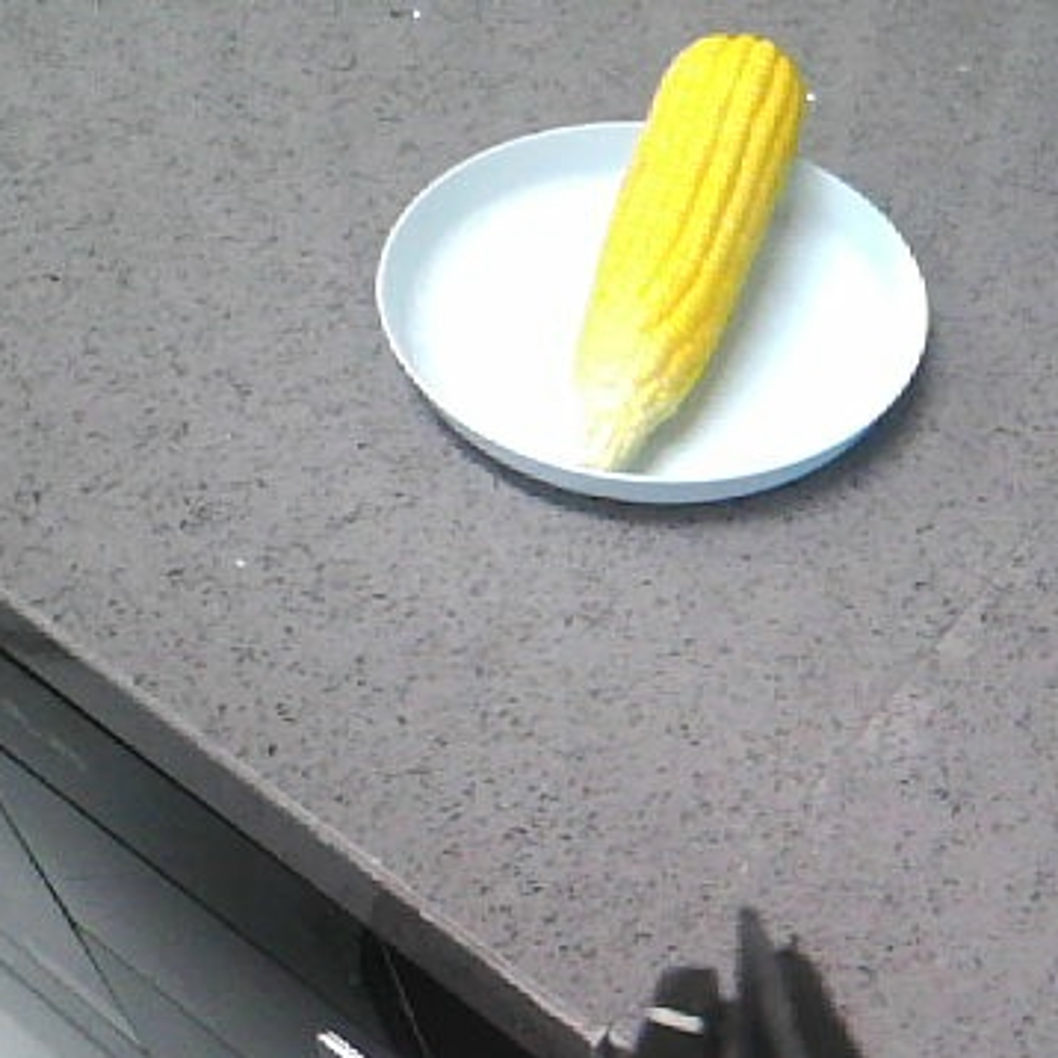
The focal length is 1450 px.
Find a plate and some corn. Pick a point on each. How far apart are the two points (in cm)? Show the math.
Plate: at (486, 267), depth ≈ 51.0 cm
Corn: at (710, 164), depth ≈ 47.4 cm
Gap in the image plane ≈ 8.2 cm
Depth gap = 51.0 - 47.4 = 3.6 cm
Distance = √(gap in the image plane² + depth gap²) = √(8.2² + 3.6²) = 9.0 cm
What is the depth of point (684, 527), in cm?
45.3
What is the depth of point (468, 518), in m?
0.448
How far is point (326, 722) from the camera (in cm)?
40.0
